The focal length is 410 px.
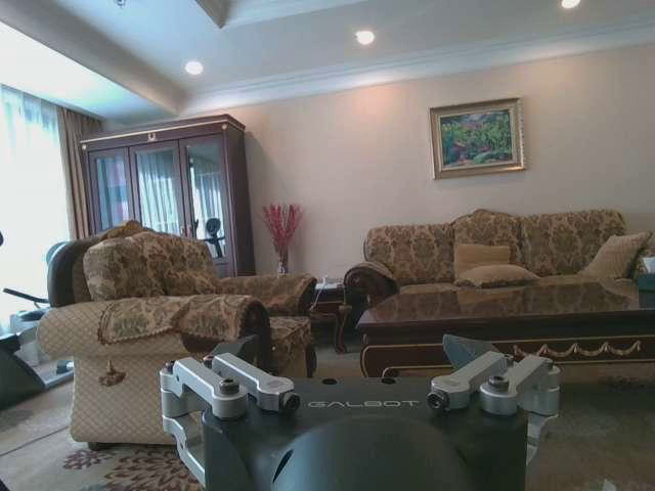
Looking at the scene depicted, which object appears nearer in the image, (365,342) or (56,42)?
(365,342)

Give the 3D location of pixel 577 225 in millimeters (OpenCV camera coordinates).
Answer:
(1942, -195, 3132)

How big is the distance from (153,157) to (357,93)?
1.977m

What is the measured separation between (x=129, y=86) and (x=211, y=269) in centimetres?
197.4

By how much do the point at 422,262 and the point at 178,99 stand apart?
9.455 feet

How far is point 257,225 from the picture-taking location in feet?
12.912

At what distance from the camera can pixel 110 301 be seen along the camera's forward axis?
5.455 feet

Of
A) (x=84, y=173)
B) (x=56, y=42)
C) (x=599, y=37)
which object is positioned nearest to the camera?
(x=56, y=42)

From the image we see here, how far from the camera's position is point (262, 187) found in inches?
154.29

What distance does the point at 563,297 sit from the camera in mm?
1868

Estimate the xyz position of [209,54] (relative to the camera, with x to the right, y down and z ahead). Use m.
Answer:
(-0.991, -1.620, 3.317)

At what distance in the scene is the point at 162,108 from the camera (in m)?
3.862

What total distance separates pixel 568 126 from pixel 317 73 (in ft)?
7.410

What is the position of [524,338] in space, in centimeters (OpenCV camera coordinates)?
(75.8, 34.0, 155.8)

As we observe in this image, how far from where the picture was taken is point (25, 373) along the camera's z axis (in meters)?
2.503

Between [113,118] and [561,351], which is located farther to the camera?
[113,118]

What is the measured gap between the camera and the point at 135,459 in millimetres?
1658

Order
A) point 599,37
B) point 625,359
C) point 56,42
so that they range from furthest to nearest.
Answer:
point 599,37
point 56,42
point 625,359

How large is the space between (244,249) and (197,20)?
1848 millimetres

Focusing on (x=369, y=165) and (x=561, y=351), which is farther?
(x=369, y=165)

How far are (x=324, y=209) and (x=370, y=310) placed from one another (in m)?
2.000

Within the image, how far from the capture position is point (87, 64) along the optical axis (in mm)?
2911

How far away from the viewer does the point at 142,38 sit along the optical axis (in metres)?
2.993
